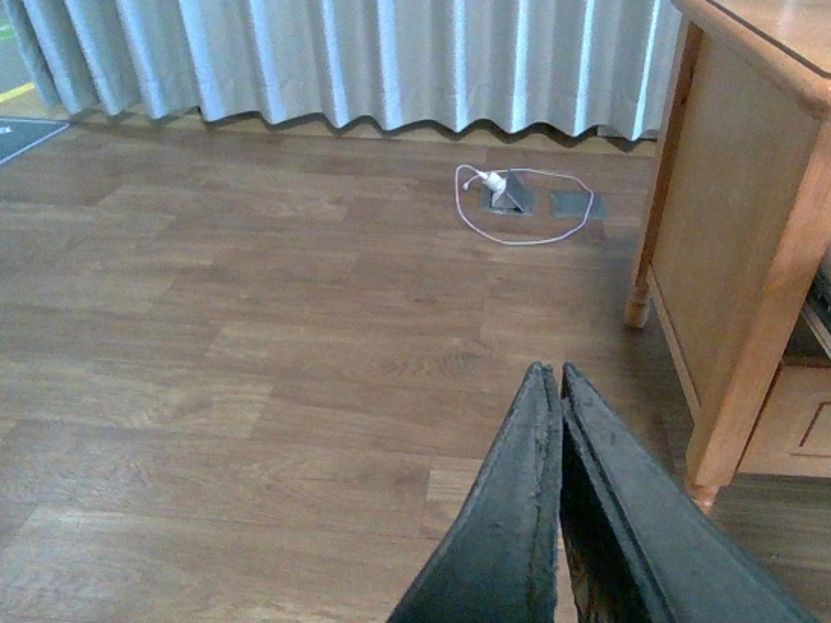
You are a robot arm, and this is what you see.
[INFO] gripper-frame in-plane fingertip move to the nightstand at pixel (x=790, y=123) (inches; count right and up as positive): 8.3, -2.4
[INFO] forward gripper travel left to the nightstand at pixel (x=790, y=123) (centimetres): 35.0
